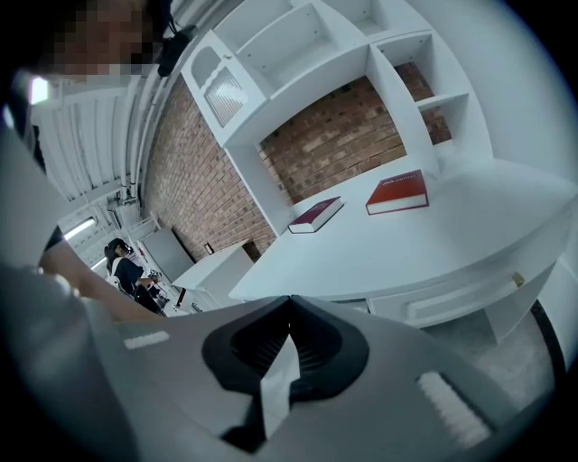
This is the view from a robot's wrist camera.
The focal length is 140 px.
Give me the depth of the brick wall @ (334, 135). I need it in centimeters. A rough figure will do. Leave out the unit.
61

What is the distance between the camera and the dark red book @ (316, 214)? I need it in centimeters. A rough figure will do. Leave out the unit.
51

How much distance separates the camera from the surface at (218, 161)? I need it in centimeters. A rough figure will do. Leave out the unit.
94

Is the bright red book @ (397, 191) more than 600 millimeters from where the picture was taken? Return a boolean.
false

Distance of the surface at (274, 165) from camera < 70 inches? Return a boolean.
true

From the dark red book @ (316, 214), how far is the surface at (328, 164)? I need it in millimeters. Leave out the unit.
365

